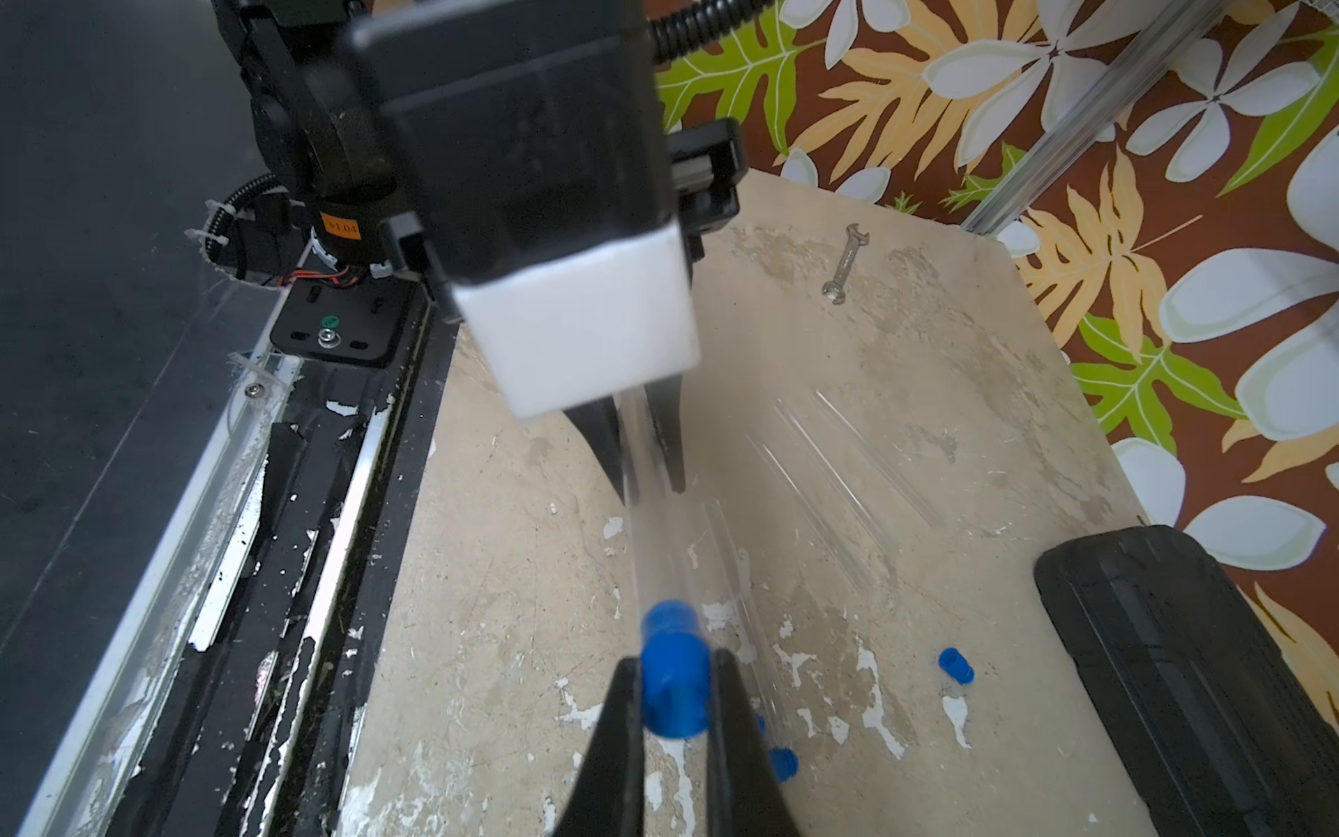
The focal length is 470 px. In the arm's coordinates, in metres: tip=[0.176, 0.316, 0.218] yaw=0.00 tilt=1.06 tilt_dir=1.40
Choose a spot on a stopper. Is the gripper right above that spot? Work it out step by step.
Stopper: at (673, 688)
Going straight down, the gripper lands at: (669, 684)
Offset right in the picture ≈ -0.003 m
Offset up in the picture ≈ -0.002 m
Picture right, in the arm's axes = (cos(yaw), sin(yaw)) = (cos(0.00), sin(0.00)) = (1.000, 0.000)
Picture up, in the arm's axes = (-sin(yaw), cos(yaw)) = (0.000, 1.000)
Move = offset right · picture right + offset up · picture up = -0.003 · (1.000, 0.000) + (-0.002) · (0.000, 1.000) = (-0.003, -0.002) m
Goal = tip + move = (0.176, 0.316) + (-0.003, -0.002) = (0.173, 0.314) m
Distance to move = √((-0.003)² + (-0.002)²) = 0.004 m
Lined up (within 0.02 m)? 0.004 < 0.02, so yes
